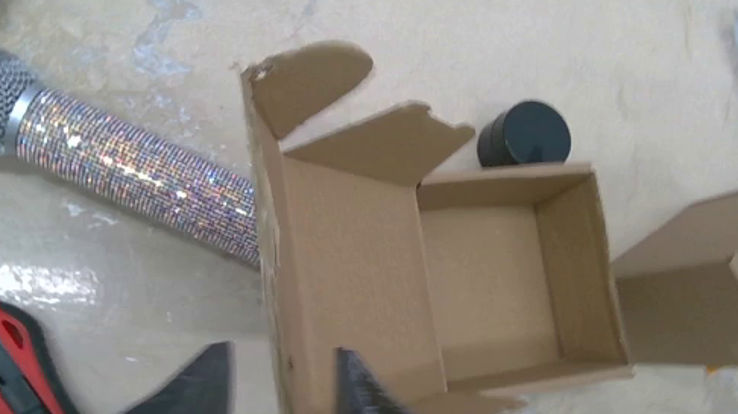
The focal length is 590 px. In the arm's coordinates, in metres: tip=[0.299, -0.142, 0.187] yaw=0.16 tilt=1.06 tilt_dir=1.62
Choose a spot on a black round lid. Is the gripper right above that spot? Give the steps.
Black round lid: pixel (536, 134)
Where the gripper would land: (232, 375)
Error right in the picture ≈ 0.169 m
Error up in the picture ≈ 0.138 m
Picture right, in the arm's axes = (cos(yaw), sin(yaw)) = (cos(0.16), sin(0.16)) = (0.987, 0.159)
Picture up, in the arm's axes = (-sin(yaw), cos(yaw)) = (-0.159, 0.987)
Move = error right · picture right + error up · picture up = 0.169 · (0.987, 0.159) + 0.138 · (-0.159, 0.987) = (0.145, 0.163) m
Goal = tip + move = (0.299, -0.142) + (0.145, 0.163) = (0.444, 0.021) m
Distance to move = √(0.145² + 0.163²) = 0.218 m
Lined up (within 0.02 m)? 0.218 ≥ 0.02, so no
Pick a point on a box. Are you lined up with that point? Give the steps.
Box: pixel (705, 285)
Where the gripper would land: (232, 375)
Error right in the picture ≈ 0.225 m
Error up in the picture ≈ 0.043 m
Picture right, in the arm's axes = (cos(yaw), sin(yaw)) = (cos(0.16), sin(0.16)) = (0.987, 0.159)
Picture up, in the arm's axes = (-sin(yaw), cos(yaw)) = (-0.159, 0.987)
Move = error right · picture right + error up · picture up = 0.225 · (0.987, 0.159) + 0.043 · (-0.159, 0.987) = (0.215, 0.078) m
Goal = tip + move = (0.299, -0.142) + (0.215, 0.078) = (0.514, -0.064) m
Distance to move = √(0.215² + 0.078²) = 0.229 m
Lined up (within 0.02 m)? 0.229 ≥ 0.02, so no
